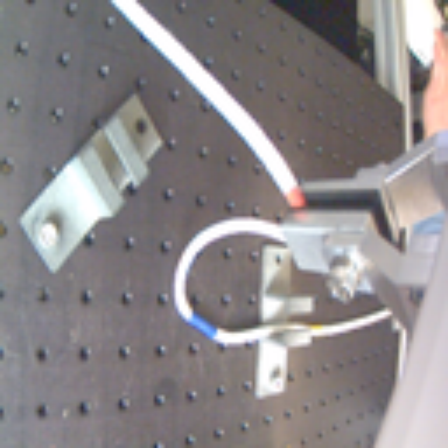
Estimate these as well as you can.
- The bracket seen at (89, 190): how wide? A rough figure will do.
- 3 cm
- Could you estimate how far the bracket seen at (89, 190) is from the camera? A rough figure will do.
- 19 cm
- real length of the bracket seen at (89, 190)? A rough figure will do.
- 9 cm
